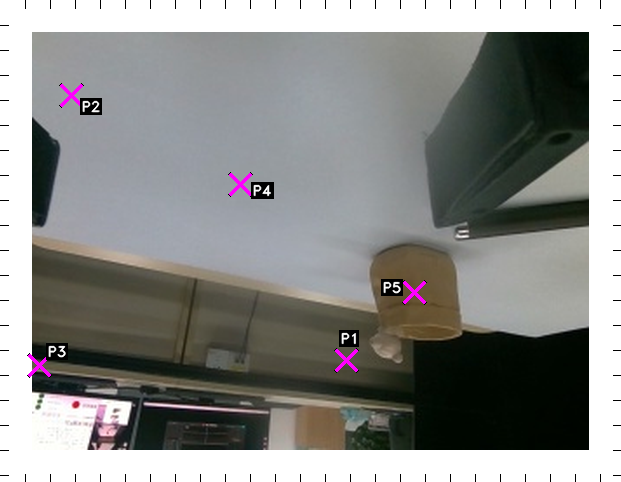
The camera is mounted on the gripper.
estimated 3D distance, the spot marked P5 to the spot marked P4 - 0.187m.
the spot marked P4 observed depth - 0.292m.
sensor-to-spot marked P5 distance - 0.356m.
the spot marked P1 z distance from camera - 1.662m.
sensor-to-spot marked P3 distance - 1.058m.
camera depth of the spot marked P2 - 0.211m.
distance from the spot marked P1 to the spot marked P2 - 1.599m.
